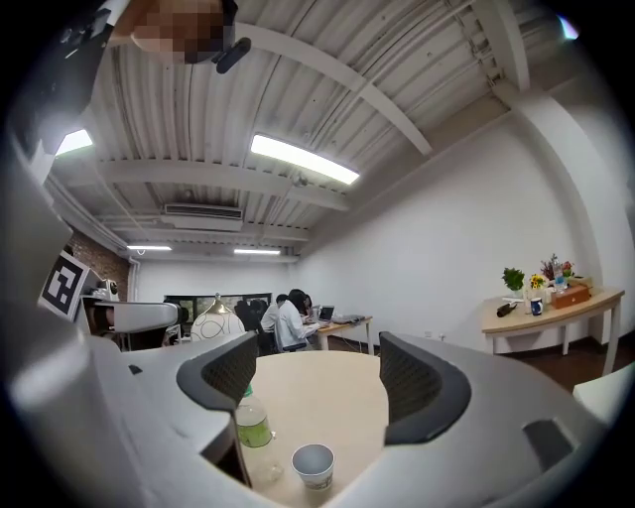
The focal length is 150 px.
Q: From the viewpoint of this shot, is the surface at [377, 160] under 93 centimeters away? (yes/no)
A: no
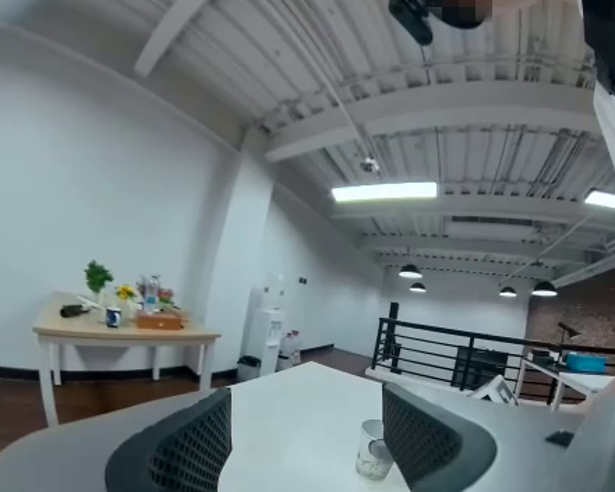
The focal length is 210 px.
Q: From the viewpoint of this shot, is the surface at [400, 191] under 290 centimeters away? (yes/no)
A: yes
